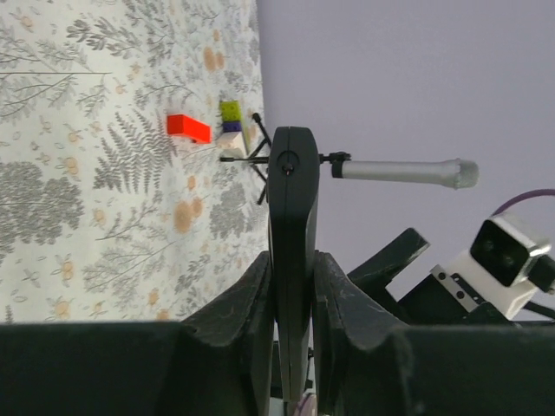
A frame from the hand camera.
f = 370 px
Looking at this photo, what's the depth of the point at (409, 101)? Reply in plain English. Answer: The point at (409, 101) lies at roughly 0.774 m from the camera.
Looking at this photo, what's the depth of the point at (345, 198)? Reply in plain English. Answer: The point at (345, 198) lies at roughly 0.857 m from the camera.
Looking at this photo, what's the depth of the point at (526, 229)? Reply in plain English. Answer: The point at (526, 229) lies at roughly 0.256 m from the camera.
Looking at this photo, what's the depth of the point at (73, 155)? Reply in plain English. Answer: The point at (73, 155) lies at roughly 0.359 m from the camera.
